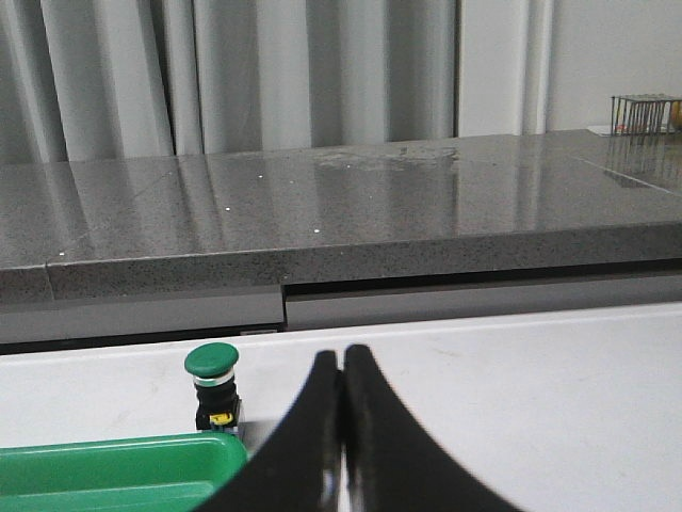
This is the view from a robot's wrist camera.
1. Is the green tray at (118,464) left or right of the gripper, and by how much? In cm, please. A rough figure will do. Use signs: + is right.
-16
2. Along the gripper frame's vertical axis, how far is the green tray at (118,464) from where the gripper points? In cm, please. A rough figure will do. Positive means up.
-20
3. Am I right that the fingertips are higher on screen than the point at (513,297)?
no
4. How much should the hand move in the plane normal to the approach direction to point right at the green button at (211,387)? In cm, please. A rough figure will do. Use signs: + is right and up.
(-9, -16)
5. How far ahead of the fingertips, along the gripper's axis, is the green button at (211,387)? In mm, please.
216
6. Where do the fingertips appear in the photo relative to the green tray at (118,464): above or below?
above
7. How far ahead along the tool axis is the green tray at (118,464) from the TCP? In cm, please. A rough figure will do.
19
